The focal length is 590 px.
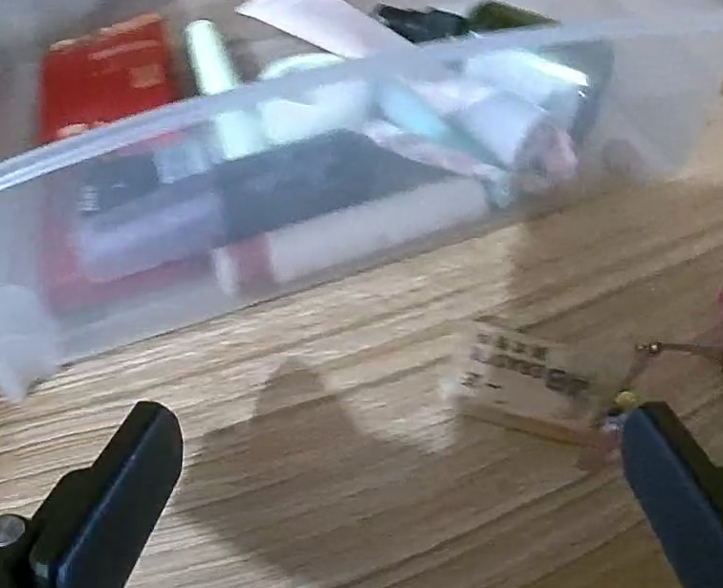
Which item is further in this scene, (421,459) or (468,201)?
(468,201)

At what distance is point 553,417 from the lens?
138 millimetres

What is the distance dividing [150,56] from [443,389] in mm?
165

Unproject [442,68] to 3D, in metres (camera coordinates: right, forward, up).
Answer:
(0.017, 0.122, 0.050)

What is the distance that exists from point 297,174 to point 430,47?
0.139 ft

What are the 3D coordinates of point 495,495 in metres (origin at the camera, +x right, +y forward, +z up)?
(0.032, 0.137, -0.050)

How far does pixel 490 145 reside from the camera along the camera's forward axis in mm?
152

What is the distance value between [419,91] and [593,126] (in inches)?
2.63

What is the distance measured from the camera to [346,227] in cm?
15.8

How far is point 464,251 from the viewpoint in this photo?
18.3 cm

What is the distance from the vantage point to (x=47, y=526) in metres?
0.073

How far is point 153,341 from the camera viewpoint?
165 millimetres

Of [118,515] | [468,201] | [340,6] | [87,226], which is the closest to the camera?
[118,515]

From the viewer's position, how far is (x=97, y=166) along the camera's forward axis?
10.8cm

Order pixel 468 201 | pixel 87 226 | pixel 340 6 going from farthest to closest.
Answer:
1. pixel 340 6
2. pixel 468 201
3. pixel 87 226

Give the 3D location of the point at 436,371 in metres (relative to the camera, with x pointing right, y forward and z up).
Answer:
(0.020, 0.158, -0.021)

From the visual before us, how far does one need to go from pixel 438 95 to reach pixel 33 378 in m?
0.138

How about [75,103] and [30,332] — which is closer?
[30,332]

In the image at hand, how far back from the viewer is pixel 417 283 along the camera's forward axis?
176 millimetres

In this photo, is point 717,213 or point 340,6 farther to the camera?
point 340,6

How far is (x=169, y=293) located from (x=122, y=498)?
74 mm

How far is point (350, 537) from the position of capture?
0.433 ft

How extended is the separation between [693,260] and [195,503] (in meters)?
0.172
